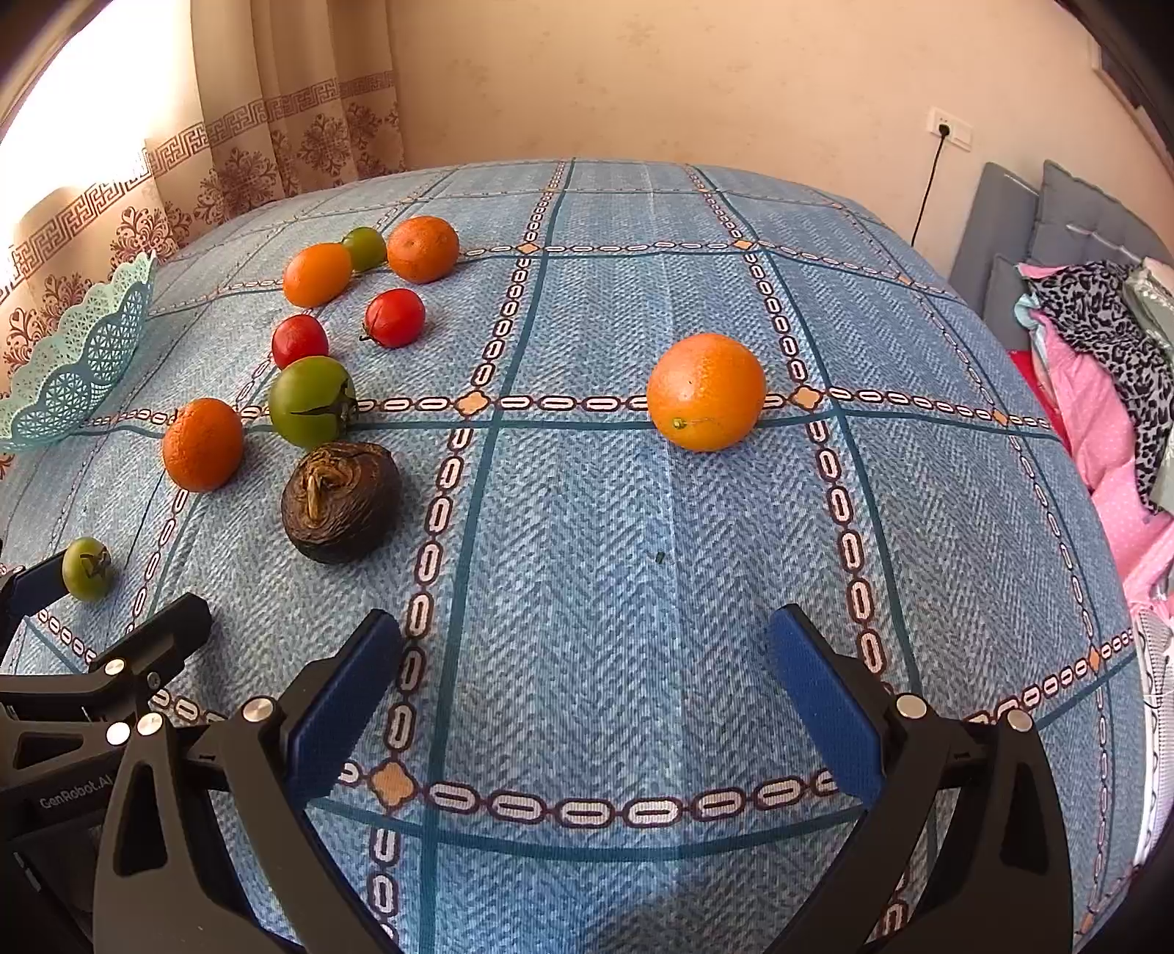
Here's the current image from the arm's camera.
Should a planner that only sees the right half of the picture be able to grasp the small red tomato at (299, 336)? -> no
After turning the image 90 degrees clockwise, is the orange at (706, 385) below or above the small red tomato at (299, 336)? -> below
